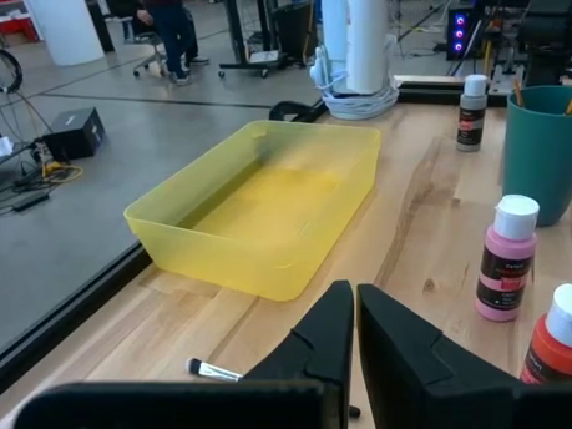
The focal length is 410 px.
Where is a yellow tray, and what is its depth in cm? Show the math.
Position in the image: (239, 223)
Edges: (180, 272), (379, 137)
Apparent span = √((379 − 180)² + (272 − 137)²) = 240 px
True span ≈ 26.1 cm
Distance from the camera = focal length × true span / apparent span = 410 × 26.1 / 240 = 44.6 cm
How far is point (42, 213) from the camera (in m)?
2.165
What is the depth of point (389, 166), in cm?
54.6
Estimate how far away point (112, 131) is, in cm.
294.6
